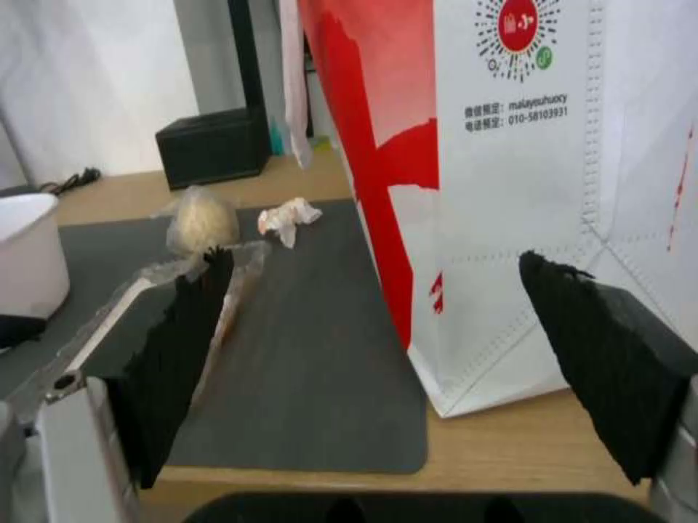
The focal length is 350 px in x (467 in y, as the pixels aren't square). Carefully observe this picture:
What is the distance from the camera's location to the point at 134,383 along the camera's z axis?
77 mm

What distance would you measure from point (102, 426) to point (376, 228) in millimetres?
213

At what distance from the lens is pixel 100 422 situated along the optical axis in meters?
0.069

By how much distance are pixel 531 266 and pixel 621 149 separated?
0.454ft

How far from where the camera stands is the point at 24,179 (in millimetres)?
981

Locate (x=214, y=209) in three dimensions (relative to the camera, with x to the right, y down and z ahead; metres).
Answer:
(-0.200, -0.058, 0.513)

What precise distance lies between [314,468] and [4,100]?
1.173 meters

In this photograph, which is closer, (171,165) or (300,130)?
(300,130)

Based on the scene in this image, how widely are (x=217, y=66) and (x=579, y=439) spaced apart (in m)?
0.986

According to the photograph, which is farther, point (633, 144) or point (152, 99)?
point (152, 99)

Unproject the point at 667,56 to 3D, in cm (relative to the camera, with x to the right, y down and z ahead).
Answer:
(17.3, -8.5, 19.1)

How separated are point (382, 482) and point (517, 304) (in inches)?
5.02

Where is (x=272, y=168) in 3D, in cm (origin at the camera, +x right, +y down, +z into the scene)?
(-17.7, -15.9, 79.2)

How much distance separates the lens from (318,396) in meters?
0.311

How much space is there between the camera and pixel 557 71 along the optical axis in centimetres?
19.5

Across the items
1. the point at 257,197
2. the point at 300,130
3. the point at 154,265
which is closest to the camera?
the point at 300,130

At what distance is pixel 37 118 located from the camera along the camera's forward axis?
92.1 centimetres

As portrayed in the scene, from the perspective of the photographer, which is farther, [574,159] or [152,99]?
[152,99]

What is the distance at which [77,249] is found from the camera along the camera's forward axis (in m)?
0.586

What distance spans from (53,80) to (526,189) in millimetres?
1126

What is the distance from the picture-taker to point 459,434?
0.844ft

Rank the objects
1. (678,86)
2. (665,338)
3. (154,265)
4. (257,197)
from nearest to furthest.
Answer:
(665,338)
(678,86)
(154,265)
(257,197)

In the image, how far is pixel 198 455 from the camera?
11.15 inches
